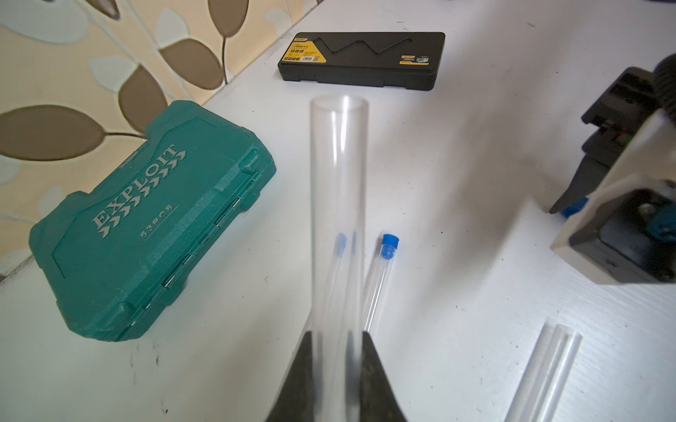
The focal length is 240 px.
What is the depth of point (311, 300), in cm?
22.8
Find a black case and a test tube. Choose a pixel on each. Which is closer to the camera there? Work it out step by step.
Black case: pixel (369, 59), depth ≈ 33.8 cm
Test tube: pixel (374, 289), depth ≈ 22.3 cm
Compare the depths: 22.3 < 33.8
Closer to the camera: test tube
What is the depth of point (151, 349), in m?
0.24
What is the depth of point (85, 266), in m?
0.23
